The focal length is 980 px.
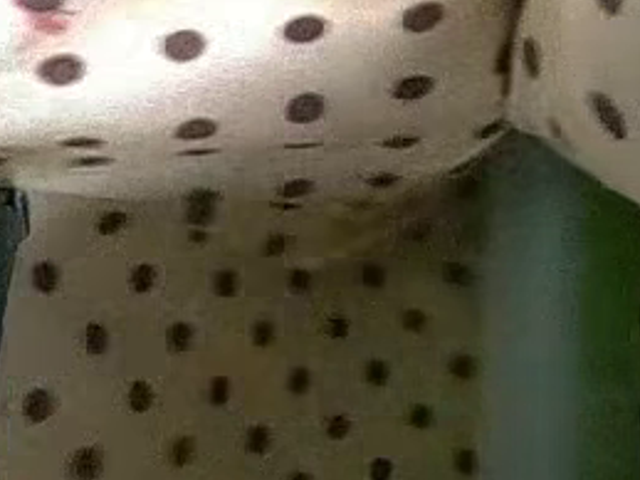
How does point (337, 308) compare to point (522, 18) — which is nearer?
point (522, 18)

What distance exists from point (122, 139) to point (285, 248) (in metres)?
0.042

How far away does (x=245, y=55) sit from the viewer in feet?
0.268

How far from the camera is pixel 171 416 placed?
12.4 centimetres

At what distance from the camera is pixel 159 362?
0.122m

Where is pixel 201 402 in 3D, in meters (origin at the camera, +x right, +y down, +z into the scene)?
(-0.015, 0.020, 0.125)

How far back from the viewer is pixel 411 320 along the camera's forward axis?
129mm

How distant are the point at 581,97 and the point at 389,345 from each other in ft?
0.205

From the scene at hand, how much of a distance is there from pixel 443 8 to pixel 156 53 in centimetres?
2.4

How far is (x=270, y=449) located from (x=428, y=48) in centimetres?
6.5

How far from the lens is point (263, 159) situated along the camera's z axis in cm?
9.8

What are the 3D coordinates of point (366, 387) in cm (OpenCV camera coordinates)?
(0.6, 1.9, 13.1)

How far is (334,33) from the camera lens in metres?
0.083

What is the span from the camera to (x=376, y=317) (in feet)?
0.426

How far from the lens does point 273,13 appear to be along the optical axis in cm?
7.9

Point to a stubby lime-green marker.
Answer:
[554,461]
